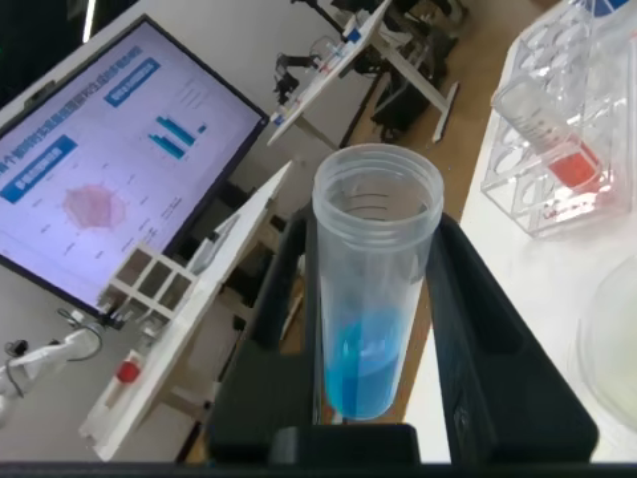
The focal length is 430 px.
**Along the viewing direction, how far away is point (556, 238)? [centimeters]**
34.1 centimeters

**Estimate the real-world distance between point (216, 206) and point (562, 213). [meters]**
3.030 meters

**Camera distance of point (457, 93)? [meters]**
2.698 meters

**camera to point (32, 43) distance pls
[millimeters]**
4264 millimeters

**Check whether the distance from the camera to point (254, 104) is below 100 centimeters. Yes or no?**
no

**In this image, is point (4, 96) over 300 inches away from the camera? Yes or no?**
no

